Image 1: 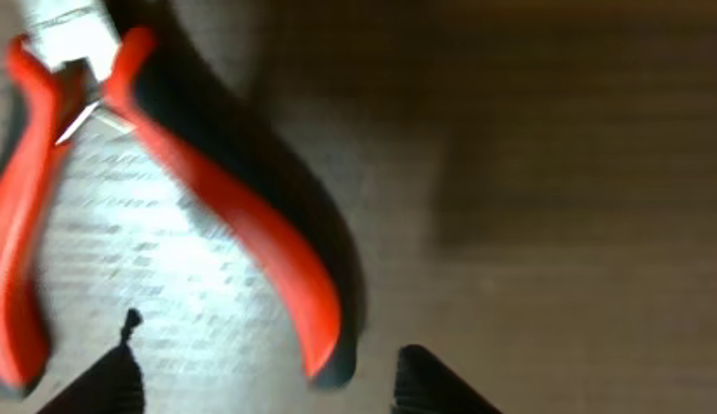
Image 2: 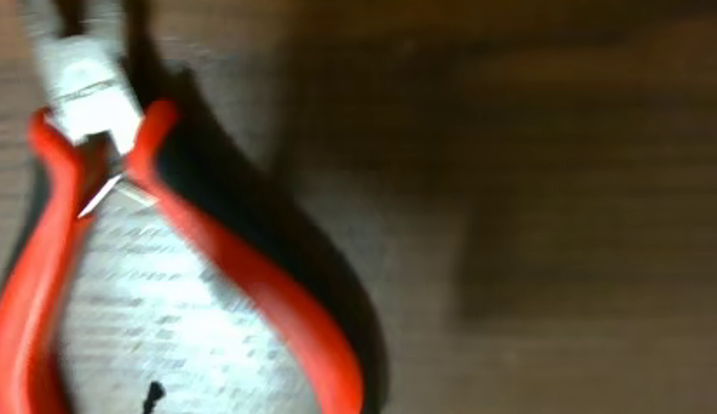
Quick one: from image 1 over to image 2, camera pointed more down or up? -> up
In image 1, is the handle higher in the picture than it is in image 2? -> yes
